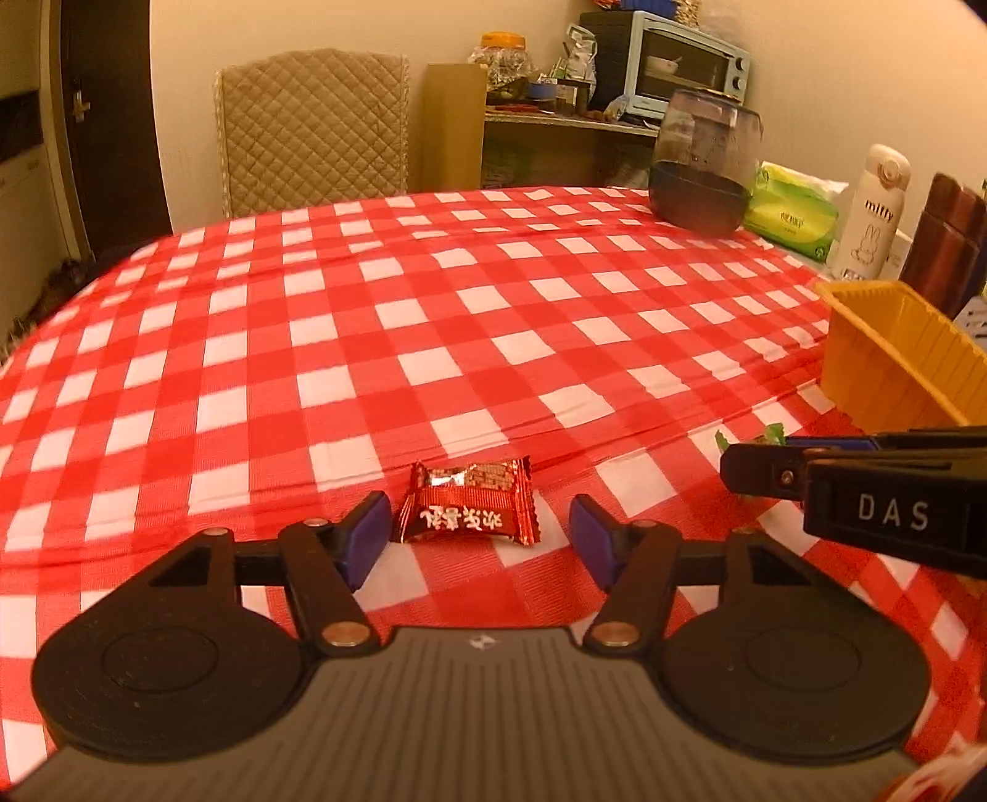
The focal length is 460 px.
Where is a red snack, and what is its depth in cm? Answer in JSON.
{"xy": [481, 496], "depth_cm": 16.3}
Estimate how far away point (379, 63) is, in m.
0.811
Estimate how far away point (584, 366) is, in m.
0.246
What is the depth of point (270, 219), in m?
0.410
